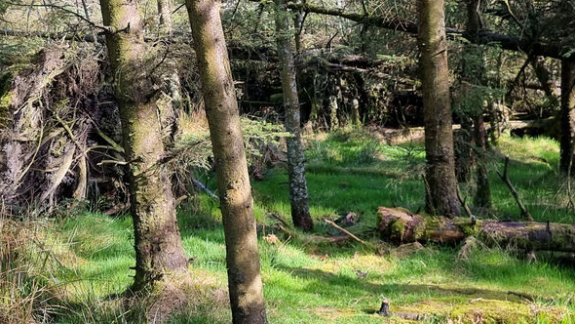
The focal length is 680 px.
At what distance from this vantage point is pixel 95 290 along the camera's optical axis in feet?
19.2

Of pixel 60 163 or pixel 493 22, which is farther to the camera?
pixel 493 22

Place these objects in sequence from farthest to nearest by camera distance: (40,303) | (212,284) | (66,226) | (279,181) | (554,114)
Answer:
(554,114) > (279,181) > (66,226) > (212,284) > (40,303)

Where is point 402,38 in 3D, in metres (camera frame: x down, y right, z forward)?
(-1.87, 1.72, 10.41)

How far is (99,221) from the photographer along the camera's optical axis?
911 centimetres

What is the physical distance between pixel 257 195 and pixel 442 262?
416cm

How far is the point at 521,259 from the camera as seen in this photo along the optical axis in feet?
26.6

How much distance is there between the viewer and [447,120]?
27.3 ft

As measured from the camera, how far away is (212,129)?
4174 mm

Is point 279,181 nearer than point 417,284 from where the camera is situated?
No

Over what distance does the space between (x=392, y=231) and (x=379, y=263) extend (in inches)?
28.0

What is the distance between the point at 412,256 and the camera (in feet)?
27.0

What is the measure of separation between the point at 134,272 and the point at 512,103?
11195 mm

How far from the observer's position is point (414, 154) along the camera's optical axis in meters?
13.4

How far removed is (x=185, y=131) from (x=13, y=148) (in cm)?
249

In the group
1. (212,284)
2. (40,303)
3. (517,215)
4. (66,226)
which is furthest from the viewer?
(517,215)

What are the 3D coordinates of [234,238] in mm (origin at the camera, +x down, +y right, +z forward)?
(476, -337, 4281)

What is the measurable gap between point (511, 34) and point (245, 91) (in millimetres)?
5443

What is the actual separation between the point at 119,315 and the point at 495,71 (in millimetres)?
9433

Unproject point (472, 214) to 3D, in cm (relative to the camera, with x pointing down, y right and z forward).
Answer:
(67, 240, 915)

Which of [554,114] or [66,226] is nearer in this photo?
[66,226]

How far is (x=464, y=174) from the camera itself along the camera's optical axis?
986 cm

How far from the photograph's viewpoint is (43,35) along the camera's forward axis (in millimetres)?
9883
